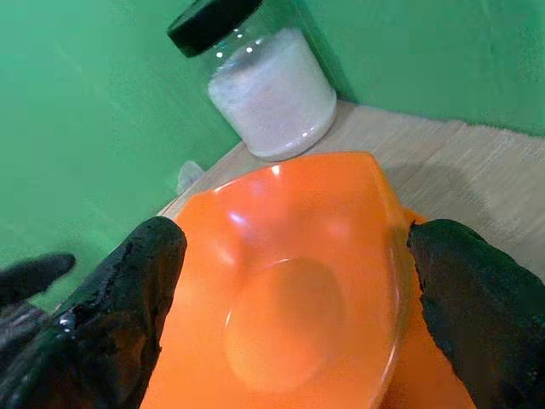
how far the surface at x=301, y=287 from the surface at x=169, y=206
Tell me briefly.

Approximately 26.3 centimetres.

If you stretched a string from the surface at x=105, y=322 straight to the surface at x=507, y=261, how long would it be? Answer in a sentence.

I'd say 8.0 centimetres.

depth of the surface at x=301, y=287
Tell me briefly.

Close to 21.8 centimetres.

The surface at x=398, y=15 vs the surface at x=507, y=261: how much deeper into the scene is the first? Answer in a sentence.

I'd say 13.2 centimetres.

